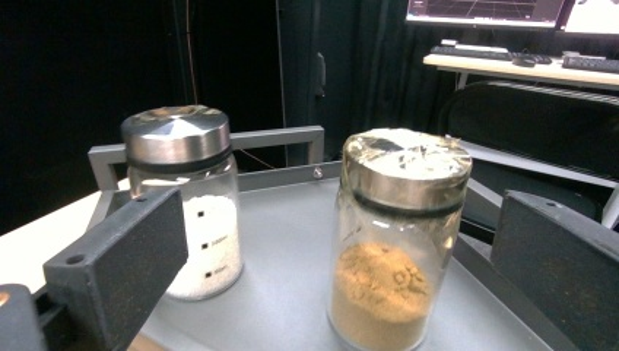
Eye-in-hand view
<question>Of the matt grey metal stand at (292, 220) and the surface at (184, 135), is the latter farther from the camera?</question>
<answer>No</answer>
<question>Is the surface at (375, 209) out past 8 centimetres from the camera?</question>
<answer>Yes</answer>
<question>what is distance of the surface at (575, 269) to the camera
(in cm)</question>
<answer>Roughly 7 centimetres</answer>
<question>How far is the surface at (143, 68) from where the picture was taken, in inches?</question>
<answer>Roughly 45 inches</answer>
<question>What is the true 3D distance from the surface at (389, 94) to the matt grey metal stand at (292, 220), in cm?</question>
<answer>Roughly 214 centimetres</answer>
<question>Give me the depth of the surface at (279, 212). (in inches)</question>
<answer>Roughly 10 inches</answer>
